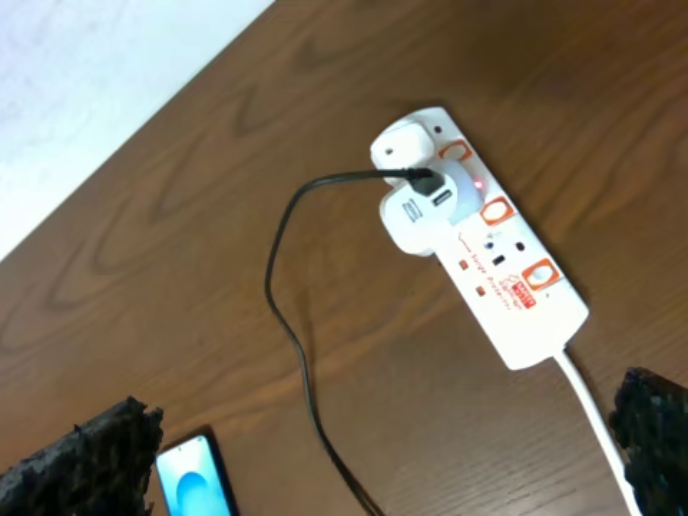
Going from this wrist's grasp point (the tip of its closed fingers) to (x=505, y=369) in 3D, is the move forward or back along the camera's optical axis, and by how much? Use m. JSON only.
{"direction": "forward", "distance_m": 0.241}

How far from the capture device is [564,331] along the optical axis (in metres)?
0.298

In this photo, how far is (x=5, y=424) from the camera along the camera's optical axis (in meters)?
0.592

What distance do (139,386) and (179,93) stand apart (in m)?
0.319

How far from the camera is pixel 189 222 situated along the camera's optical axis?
0.491 m

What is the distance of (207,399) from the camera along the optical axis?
45.6cm

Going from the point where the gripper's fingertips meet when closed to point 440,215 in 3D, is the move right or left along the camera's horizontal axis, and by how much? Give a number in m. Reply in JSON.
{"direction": "right", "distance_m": 0.061}

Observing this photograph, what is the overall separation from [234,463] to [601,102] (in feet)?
1.415

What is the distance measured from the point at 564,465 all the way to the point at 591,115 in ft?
0.817

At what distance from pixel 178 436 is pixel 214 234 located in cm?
20.3

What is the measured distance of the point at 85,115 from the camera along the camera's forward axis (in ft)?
1.614

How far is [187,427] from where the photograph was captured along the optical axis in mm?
463

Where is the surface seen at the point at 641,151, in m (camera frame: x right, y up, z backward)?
(0.207, 0.074, -0.312)

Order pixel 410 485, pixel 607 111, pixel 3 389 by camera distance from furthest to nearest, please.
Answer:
1. pixel 3 389
2. pixel 410 485
3. pixel 607 111

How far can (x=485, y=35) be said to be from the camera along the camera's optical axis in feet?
1.219

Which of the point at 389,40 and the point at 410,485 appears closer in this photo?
the point at 410,485

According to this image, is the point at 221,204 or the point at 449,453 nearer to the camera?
the point at 449,453

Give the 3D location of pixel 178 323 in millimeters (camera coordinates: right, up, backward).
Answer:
(-168, -67, -483)

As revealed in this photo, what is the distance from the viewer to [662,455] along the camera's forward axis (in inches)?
2.77

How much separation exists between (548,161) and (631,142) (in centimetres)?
5.6

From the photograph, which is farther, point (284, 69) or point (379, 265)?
point (284, 69)

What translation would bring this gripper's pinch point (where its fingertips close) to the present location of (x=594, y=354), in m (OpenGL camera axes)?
(0.168, -0.032, -0.216)

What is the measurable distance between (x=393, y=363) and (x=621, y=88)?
0.875 ft

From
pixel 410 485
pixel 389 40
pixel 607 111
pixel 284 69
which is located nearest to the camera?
pixel 607 111

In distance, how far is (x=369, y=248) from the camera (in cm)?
39.7

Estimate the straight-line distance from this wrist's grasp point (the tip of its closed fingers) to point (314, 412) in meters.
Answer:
0.324

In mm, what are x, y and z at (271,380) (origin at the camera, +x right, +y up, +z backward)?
(-65, -111, -425)
